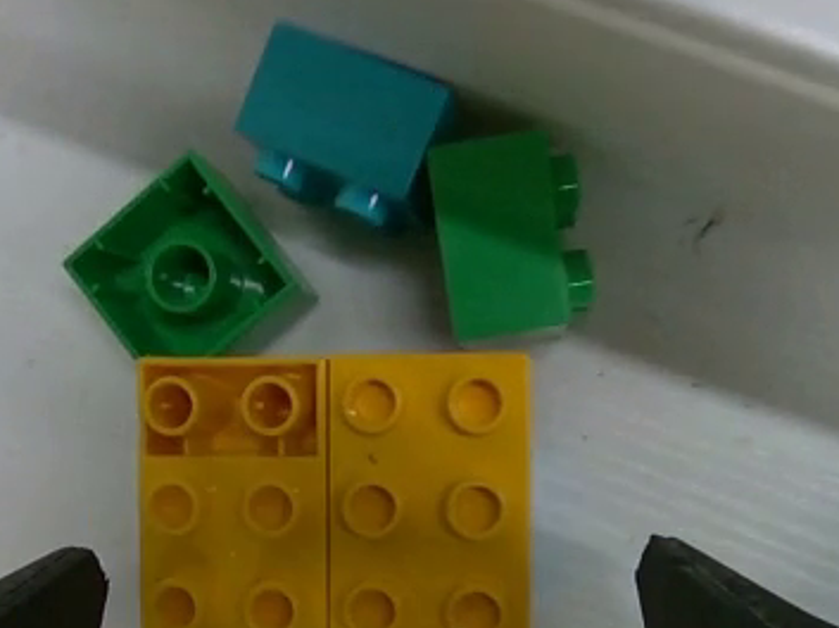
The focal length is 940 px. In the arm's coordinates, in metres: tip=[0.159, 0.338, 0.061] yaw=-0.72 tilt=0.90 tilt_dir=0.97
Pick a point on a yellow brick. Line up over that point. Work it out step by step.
Yellow brick: at (426, 429)
Where the gripper would land: (368, 563)
Offset right in the picture ≈ 0.011 m
Offset up in the picture ≈ 0.021 m
Picture right, in the arm's axes = (cos(yaw), sin(yaw)) = (cos(-0.72), sin(-0.72)) = (0.752, -0.659)
Picture up, in the arm's axes = (-sin(yaw), cos(yaw)) = (0.659, 0.752)
Move = offset right * picture right + offset up * picture up = 0.011 * (0.752, -0.659) + 0.021 * (0.659, 0.752) = (0.022, 0.009) m
Target = tip + move = (0.159, 0.338) + (0.022, 0.009) = (0.181, 0.347) m
Distance to move = sqrt(0.022^2 + 0.009^2) = 0.024 m
Already lined up (within 0.02 m)? 0.024 >= 0.02, so no
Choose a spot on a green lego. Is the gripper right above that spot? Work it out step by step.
Green lego: at (188, 279)
Where the gripper would land: (368, 563)
Offset right in the picture ≈ -0.036 m
Offset up in the picture ≈ 0.050 m
Picture right, in the arm's axes = (cos(yaw), sin(yaw)) = (cos(-0.72), sin(-0.72)) = (0.752, -0.659)
Picture up, in the arm's axes = (-sin(yaw), cos(yaw)) = (0.659, 0.752)
Move = offset right * picture right + offset up * picture up = -0.036 * (0.752, -0.659) + 0.050 * (0.659, 0.752) = (0.006, 0.061) m
Target = tip + move = (0.159, 0.338) + (0.006, 0.061) = (0.165, 0.399) m
Distance to move = sqrt(0.006^2 + 0.061^2) = 0.061 m
Lined up (within 0.02 m)? 0.061 >= 0.02, so no
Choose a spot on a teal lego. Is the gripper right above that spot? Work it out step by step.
Teal lego: at (341, 120)
Where the gripper would land: (368, 563)
Offset right in the picture ≈ -0.004 m
Offset up in the picture ≈ 0.071 m
Picture right, in the arm's axes = (cos(yaw), sin(yaw)) = (cos(-0.72), sin(-0.72)) = (0.752, -0.659)
Picture up, in the arm's axes = (-sin(yaw), cos(yaw)) = (0.659, 0.752)
Move = offset right * picture right + offset up * picture up = -0.004 * (0.752, -0.659) + 0.071 * (0.659, 0.752) = (0.044, 0.056) m
Target = tip + move = (0.159, 0.338) + (0.044, 0.056) = (0.203, 0.394) m
Distance to move = sqrt(0.044^2 + 0.056^2) = 0.071 m
Lined up (within 0.02 m)? 0.071 >= 0.02, so no
